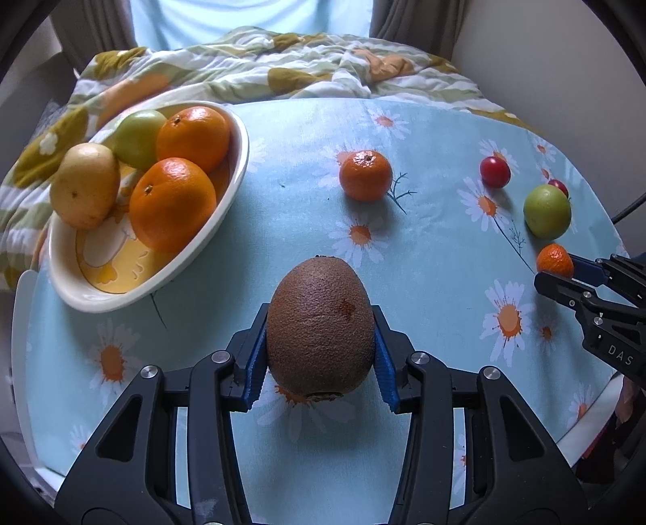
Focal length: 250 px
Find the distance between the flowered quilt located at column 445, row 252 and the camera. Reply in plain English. Estimated at 16.3 cm.
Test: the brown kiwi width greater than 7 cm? no
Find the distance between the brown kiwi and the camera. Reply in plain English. 9.2 cm from the camera.
